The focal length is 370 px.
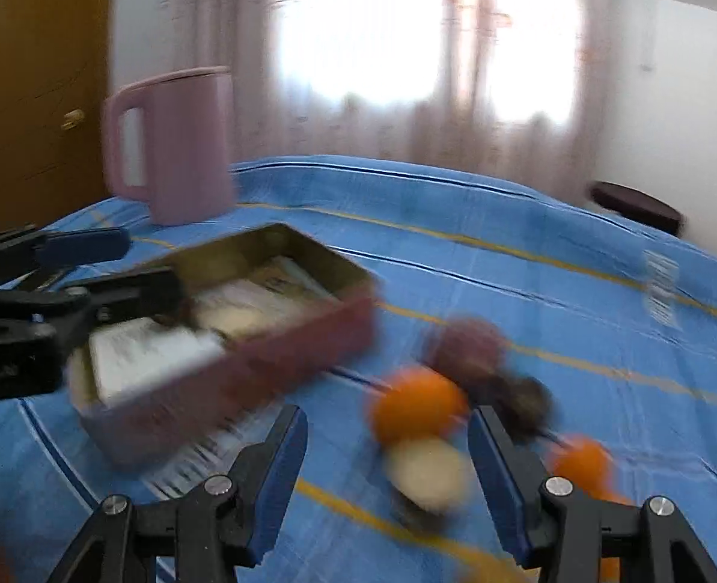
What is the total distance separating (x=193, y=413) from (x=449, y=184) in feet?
1.233

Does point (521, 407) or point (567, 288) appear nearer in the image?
point (521, 407)

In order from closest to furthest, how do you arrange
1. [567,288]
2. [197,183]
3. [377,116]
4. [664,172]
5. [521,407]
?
[521,407] → [567,288] → [197,183] → [377,116] → [664,172]

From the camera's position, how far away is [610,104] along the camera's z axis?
1767 mm

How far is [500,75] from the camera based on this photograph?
137.7 centimetres

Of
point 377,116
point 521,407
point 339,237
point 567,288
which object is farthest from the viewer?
point 377,116

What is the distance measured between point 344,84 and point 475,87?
0.589 m

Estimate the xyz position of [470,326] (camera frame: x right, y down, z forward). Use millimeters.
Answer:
(61, 19, 195)

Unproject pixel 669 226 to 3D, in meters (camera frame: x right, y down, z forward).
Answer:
(1.573, -0.373, 1.366)

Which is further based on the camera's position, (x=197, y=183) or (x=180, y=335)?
(x=197, y=183)

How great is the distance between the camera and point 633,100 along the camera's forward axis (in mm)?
1628

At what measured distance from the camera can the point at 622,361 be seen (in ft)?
0.746

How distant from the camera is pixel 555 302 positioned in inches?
11.79

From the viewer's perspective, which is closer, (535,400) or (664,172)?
(535,400)

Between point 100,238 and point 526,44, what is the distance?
193.5cm

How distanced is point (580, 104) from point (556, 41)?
438 mm

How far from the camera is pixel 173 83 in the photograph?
37.3 cm

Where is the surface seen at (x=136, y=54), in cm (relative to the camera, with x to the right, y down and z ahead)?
(-63.6, -67.7, 74.2)

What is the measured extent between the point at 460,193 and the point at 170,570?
438 millimetres

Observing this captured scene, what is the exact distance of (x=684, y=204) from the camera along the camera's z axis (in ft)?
5.104

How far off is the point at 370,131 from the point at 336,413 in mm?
1228

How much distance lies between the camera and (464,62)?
4.013ft

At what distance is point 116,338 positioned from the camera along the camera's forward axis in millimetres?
247
